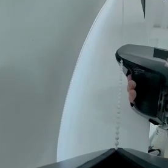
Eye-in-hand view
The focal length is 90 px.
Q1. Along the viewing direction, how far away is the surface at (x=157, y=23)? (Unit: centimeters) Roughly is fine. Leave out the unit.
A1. 107

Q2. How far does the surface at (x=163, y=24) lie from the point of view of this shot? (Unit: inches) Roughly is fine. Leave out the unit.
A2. 40

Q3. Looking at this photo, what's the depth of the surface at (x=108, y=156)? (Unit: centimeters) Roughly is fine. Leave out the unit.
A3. 7

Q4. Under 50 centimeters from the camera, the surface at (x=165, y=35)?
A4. Nope

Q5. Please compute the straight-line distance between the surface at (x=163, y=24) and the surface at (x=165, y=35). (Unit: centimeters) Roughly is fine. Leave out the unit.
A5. 19

